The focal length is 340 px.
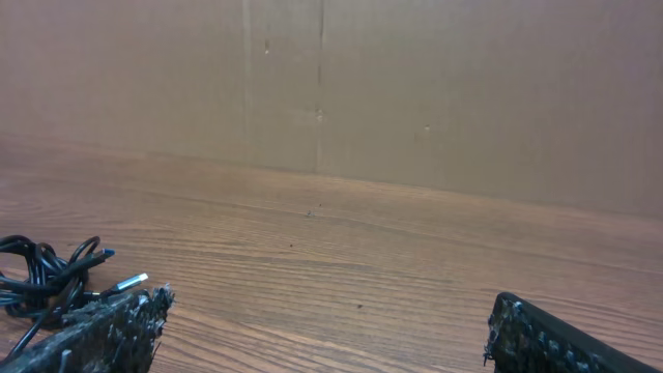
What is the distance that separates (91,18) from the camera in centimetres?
65.4

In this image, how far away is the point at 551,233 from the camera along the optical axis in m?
0.488

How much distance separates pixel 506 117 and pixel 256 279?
1.499 feet

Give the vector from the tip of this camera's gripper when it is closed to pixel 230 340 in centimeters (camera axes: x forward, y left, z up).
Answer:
(21.0, 8.9, -10.7)

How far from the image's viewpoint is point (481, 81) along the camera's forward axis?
532 mm

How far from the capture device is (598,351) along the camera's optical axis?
62 mm

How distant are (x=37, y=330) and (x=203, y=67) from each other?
0.487 meters

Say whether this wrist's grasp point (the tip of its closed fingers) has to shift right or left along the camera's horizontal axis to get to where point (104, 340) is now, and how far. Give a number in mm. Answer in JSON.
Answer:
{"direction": "left", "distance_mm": 47}

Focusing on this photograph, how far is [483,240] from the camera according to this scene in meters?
0.465

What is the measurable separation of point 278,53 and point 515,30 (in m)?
0.381

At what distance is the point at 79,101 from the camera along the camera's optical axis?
0.732m

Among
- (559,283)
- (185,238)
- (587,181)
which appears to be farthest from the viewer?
(587,181)

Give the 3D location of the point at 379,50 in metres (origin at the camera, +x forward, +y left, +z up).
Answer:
(0.553, -0.084, 0.222)

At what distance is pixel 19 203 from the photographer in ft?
1.686

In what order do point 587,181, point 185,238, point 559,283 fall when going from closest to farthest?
point 559,283 < point 185,238 < point 587,181

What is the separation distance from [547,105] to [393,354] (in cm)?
45.5

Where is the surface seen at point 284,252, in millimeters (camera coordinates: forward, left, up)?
(427, 56, -85)

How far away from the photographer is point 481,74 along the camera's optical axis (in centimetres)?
52.9

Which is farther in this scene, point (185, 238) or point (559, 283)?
point (185, 238)

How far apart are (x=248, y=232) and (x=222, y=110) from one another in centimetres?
30.4

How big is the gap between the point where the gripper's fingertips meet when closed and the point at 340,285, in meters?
0.291

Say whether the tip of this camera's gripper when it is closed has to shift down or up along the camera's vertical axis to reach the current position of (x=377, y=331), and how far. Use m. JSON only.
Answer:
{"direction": "down", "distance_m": 0.105}

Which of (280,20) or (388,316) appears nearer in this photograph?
(388,316)

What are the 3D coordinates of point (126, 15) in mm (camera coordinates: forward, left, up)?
(636, 385, 324)

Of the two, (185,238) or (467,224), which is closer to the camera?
(185,238)

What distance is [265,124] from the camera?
64.9cm

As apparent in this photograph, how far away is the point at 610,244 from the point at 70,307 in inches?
25.76
